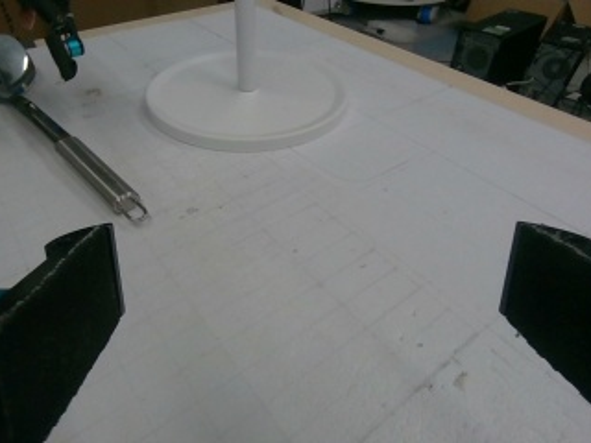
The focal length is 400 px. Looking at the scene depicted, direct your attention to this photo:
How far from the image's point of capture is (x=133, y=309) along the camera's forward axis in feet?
0.739

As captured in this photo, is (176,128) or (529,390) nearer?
(529,390)

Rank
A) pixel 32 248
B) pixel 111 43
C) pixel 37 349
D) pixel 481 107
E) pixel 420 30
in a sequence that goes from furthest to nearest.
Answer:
pixel 420 30 > pixel 111 43 > pixel 481 107 > pixel 32 248 > pixel 37 349

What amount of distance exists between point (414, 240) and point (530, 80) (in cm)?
155.8

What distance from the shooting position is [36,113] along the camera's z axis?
0.361m

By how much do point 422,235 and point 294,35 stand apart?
40.8 centimetres

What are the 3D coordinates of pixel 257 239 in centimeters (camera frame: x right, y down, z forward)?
(-2.6, 1.2, 27.2)

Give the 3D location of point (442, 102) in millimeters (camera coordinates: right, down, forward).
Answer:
(153, -125, 432)

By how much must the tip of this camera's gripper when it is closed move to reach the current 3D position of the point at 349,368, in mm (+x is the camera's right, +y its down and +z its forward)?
(27, 68, 94)

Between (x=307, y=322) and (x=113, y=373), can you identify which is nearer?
(x=113, y=373)

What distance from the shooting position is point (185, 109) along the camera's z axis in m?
0.381

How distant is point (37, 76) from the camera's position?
0.447 meters

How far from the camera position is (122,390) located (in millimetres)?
190

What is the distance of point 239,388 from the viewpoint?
0.195 meters

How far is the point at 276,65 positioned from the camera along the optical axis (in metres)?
0.462

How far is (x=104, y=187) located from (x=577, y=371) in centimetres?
28.8

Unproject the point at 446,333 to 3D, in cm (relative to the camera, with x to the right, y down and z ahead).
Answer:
(8.2, 6.1, 22.5)

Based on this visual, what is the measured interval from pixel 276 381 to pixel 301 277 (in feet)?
0.224

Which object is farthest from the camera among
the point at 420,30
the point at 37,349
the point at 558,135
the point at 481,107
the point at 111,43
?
the point at 420,30

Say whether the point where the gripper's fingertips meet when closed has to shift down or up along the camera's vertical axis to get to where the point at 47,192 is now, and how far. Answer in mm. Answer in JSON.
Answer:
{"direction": "up", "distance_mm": 29}

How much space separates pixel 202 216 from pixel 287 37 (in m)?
0.380

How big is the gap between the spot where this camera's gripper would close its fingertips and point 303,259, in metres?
0.149

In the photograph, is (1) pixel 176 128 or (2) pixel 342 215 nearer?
(2) pixel 342 215

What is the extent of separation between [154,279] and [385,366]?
0.142 meters

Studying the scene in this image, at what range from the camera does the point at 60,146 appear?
32.1 cm

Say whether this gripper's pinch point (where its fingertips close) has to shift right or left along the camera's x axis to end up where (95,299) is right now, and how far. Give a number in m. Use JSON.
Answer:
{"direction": "left", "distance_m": 0.041}

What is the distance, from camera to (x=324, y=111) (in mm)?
387
